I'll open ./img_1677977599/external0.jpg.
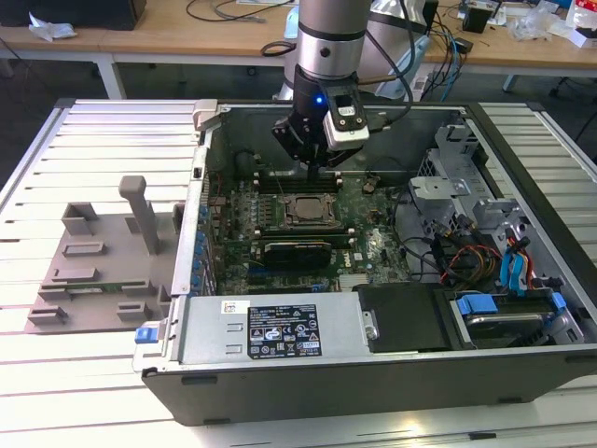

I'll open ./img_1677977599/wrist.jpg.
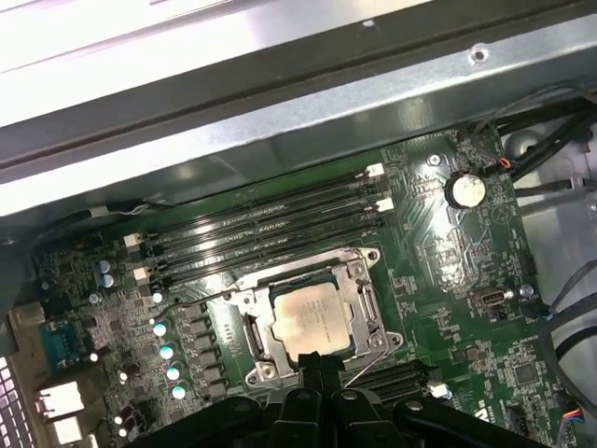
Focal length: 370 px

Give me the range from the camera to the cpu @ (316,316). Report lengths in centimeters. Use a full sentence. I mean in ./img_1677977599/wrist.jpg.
The estimated depth of the cpu @ (316,316) from the camera is 22.8cm.
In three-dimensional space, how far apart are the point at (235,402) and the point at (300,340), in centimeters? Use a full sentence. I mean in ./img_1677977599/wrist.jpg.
A string stretched from the point at (235,402) to the point at (300,340) would measure 12.1cm.
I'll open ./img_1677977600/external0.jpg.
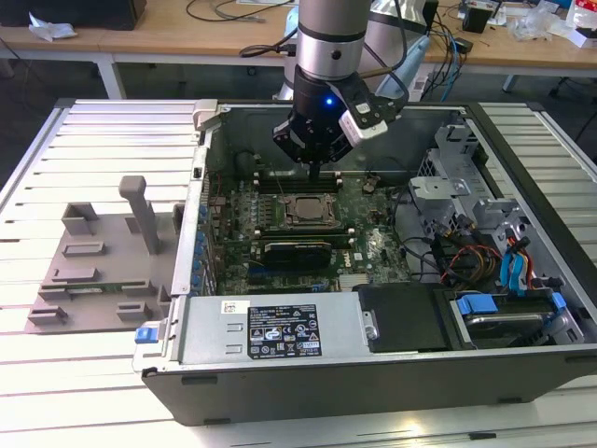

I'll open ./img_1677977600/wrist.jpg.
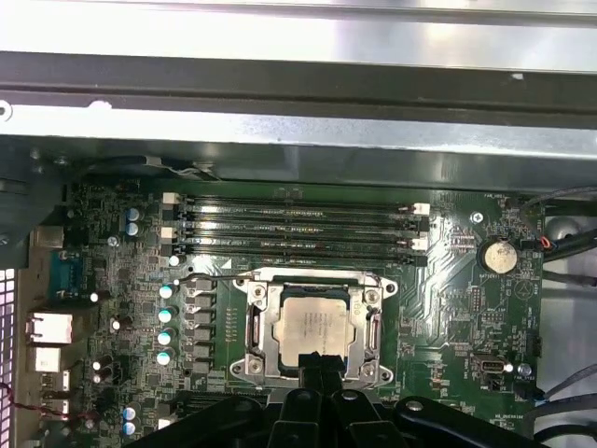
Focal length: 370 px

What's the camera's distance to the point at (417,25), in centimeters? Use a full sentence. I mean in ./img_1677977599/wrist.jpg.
From the lens, the point at (417,25) is about 8.0cm away.
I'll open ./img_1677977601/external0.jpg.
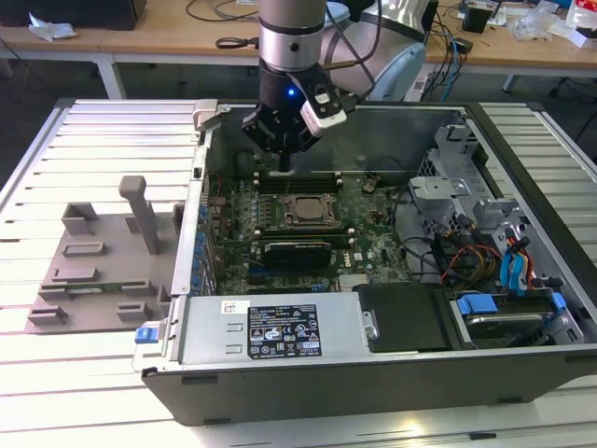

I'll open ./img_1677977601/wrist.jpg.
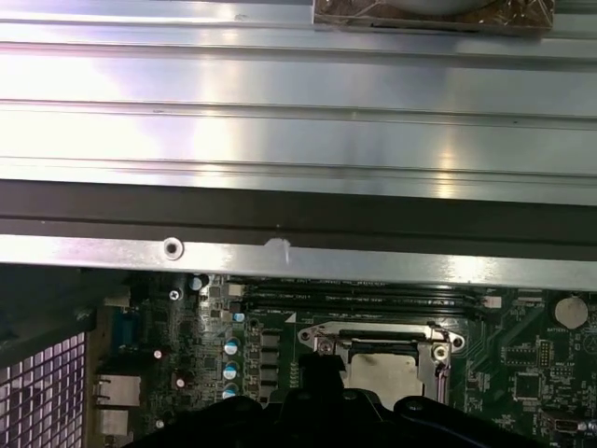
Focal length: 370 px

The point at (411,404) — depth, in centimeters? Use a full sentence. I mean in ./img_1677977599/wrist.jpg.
The point at (411,404) lies at roughly 10.7cm from the camera.
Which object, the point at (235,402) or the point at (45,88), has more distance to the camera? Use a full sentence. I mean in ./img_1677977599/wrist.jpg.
Depth comparison of the point at (235,402) and the point at (45,88): the farther is the point at (45,88).
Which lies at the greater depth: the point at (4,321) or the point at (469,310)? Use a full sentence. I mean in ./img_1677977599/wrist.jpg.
Between the point at (4,321) and the point at (469,310), the one lying at greater depth is the point at (469,310).
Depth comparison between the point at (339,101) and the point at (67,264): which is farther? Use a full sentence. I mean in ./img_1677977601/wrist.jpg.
When the point at (339,101) and the point at (67,264) are compared by camera distance, the farther is the point at (339,101).
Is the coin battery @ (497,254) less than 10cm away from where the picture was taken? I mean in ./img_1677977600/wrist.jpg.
no
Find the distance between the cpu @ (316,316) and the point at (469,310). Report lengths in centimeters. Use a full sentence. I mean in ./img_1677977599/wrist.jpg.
A straight line from the cpu @ (316,316) to the point at (469,310) would be 9.9cm long.
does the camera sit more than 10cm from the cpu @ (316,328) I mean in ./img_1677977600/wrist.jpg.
yes
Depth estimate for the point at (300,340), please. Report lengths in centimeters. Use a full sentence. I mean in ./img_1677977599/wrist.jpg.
From the lens, the point at (300,340) is about 22.9cm away.
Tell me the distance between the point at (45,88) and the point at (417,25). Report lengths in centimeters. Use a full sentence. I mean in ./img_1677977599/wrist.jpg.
The point at (417,25) lies at a distance from the point at (45,88) of about 27.2cm.
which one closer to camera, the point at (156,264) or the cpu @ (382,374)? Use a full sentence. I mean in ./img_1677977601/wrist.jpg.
Measured from the camera, the closer of the point at (156,264) and the cpu @ (382,374) is the point at (156,264).
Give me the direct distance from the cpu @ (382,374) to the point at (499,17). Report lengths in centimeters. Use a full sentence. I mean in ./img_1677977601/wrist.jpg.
The segment joining the cpu @ (382,374) and the point at (499,17) has a length of 24.8cm.
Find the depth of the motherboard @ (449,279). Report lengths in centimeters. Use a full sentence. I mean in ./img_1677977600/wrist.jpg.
The camera's distance to the motherboard @ (449,279) comes out to 23.5cm.
